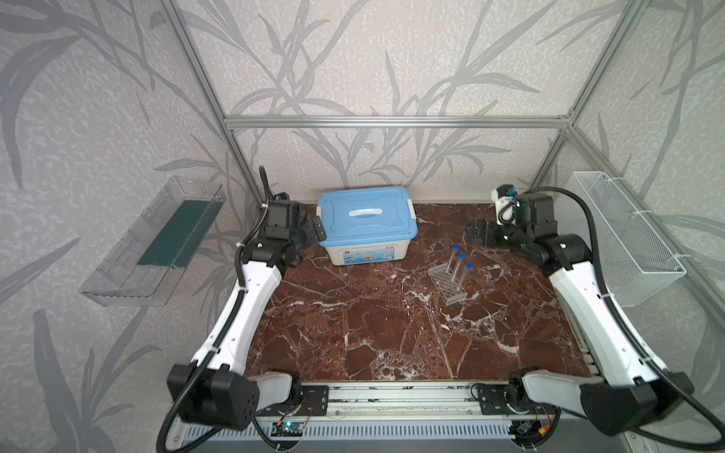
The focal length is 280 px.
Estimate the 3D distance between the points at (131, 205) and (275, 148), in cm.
52.5
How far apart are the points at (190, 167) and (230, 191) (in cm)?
21.9
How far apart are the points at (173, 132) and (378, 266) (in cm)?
74.2
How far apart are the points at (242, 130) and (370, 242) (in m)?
0.628
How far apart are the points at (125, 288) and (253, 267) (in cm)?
36.9
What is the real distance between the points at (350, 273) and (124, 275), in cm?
60.7
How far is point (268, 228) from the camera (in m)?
0.572
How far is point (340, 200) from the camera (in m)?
1.010
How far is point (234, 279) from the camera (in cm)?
105.2
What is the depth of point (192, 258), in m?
0.664
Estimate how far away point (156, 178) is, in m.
0.709
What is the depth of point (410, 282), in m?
0.993
